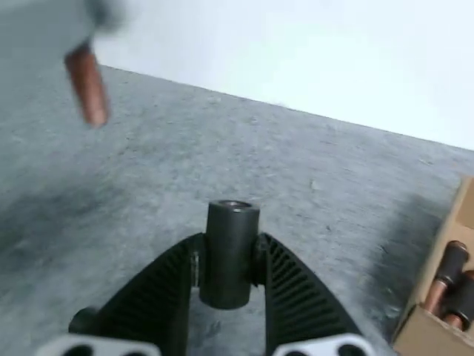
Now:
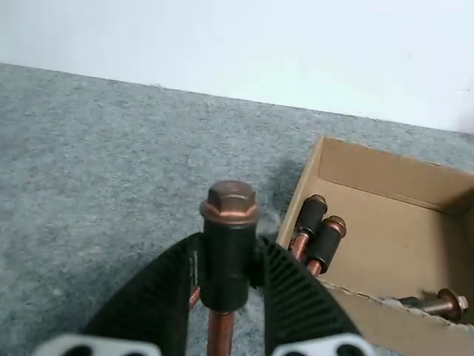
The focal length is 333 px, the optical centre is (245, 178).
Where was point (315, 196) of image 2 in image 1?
[455, 242]
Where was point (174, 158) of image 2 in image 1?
[298, 178]
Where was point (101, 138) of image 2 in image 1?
[232, 151]
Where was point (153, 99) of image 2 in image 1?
[279, 118]
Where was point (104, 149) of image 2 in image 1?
[235, 161]
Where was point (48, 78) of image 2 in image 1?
[189, 92]
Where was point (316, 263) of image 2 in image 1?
[456, 318]
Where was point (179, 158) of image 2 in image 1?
[303, 179]
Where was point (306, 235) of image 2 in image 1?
[443, 283]
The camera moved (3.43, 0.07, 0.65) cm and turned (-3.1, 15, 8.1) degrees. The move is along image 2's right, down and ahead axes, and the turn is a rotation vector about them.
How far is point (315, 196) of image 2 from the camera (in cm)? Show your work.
Match in image 1: (455, 242)
Lens distortion: small
Corrected for the turn = (455, 242) rotated by (3.1, -15, -8.1) degrees = (352, 196)
Parallax in x = 352 - 315 = 37 px
Pixels from centre = 352 - 245 = 107 px
Depth = (focal length * move right - pixels from centre * move ahead) / parallax = (333 * 3.43 - 107 * 0.65) / 37 = (1142.19 - 69.55) / 37 = 1072.64 / 37 = 29.0 cm
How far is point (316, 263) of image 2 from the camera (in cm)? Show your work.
Match in image 1: (456, 318)
Lens distortion: small
Corrected for the turn = (456, 318) rotated by (3.1, -15, -8.1) degrees = (360, 261)
Parallax in x = 360 - 316 = 44 px
Pixels from centre = 360 - 245 = 115 px
Depth = (focal length * move right - pixels from centre * move ahead) / parallax = (333 * 3.43 - 115 * 0.65) / 44 = (1142.19 - 74.75) / 44 = 1067.44 / 44 = 24.3 cm
